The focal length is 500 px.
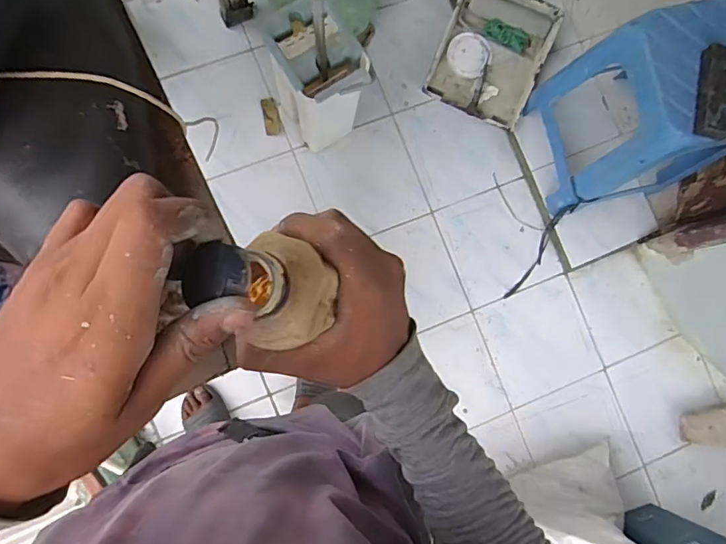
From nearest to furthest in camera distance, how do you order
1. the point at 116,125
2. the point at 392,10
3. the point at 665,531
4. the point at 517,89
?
the point at 116,125 < the point at 665,531 < the point at 517,89 < the point at 392,10

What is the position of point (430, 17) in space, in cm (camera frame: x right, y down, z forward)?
(19.4, -72.8, 146.0)

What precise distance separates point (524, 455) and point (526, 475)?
0.083 m

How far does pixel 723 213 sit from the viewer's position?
3.898 feet

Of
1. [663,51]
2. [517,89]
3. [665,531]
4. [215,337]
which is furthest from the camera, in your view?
[517,89]

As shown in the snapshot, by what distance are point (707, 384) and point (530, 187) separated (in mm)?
757

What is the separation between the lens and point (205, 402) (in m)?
1.283

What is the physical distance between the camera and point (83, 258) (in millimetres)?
185

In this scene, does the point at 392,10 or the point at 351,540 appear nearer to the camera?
the point at 351,540

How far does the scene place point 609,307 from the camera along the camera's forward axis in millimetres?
1463

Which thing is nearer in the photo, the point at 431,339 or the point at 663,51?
the point at 663,51

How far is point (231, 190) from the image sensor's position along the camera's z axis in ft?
4.611

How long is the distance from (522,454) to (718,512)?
61.5 centimetres

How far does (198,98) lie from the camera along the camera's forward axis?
138.9cm

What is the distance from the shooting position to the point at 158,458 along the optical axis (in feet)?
1.605

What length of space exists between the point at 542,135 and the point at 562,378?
678 millimetres

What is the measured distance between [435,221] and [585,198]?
0.391 m

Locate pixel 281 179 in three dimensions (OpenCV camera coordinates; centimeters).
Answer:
(-22.7, -25.8, 140.7)

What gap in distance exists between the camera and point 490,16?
56.14 inches

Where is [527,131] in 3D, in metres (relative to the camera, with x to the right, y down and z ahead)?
(0.461, -0.392, 1.407)

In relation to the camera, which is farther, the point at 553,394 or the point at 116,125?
the point at 553,394

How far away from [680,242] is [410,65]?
878 millimetres

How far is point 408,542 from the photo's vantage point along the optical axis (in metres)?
0.373
